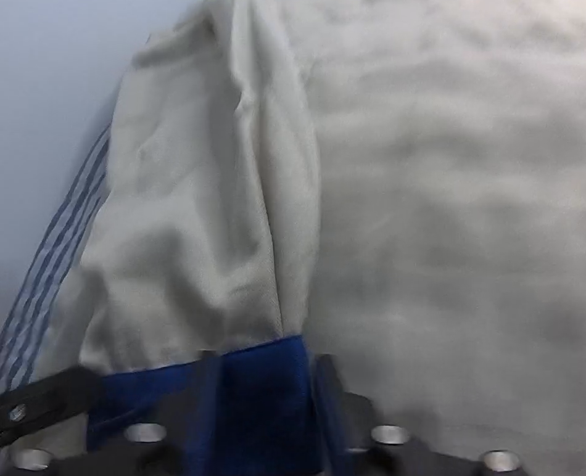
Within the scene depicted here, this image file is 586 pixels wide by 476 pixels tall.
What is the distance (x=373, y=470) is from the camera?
6.9 centimetres

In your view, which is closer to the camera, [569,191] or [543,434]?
[543,434]

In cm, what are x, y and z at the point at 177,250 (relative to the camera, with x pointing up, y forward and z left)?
(-0.5, 15.7, 4.9)

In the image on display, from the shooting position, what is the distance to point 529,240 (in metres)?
0.101

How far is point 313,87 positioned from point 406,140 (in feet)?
0.229

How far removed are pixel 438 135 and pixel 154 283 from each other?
13.2 cm

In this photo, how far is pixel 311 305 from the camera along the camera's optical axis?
0.442ft

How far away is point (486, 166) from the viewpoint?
0.119 meters

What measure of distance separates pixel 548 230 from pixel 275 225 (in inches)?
3.95

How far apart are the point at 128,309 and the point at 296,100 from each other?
12.7 cm

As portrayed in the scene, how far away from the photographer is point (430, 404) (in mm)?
96

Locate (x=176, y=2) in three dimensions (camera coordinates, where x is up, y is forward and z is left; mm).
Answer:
(362, 477, 166)

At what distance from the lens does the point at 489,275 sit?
0.105 meters

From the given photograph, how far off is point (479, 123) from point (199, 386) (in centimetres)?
13.1

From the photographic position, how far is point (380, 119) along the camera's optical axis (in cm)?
15.4

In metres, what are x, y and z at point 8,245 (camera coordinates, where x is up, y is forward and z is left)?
(-0.004, 0.362, 0.339)

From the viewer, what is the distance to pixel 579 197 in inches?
3.78

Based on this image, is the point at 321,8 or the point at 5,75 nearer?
the point at 321,8

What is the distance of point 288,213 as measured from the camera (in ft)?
0.491

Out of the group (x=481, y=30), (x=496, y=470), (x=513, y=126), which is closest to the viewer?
(x=496, y=470)

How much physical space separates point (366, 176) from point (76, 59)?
433 millimetres

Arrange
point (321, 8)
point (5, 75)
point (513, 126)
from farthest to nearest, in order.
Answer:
point (5, 75) → point (321, 8) → point (513, 126)

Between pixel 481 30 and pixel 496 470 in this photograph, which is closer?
pixel 496 470
